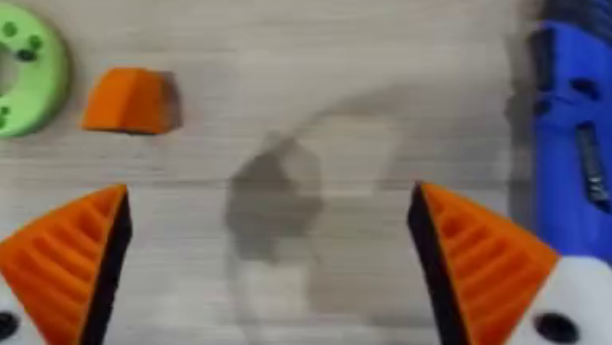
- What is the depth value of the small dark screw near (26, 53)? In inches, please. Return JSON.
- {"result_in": 14.1}
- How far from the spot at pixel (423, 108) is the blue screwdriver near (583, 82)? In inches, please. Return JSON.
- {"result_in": 3.5}
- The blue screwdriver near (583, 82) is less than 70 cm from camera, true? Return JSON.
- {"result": true}
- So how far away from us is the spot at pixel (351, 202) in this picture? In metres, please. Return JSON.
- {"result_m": 0.382}
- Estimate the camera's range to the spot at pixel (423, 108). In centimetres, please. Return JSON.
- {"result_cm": 37.8}
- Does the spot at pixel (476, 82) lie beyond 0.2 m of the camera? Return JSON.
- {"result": true}
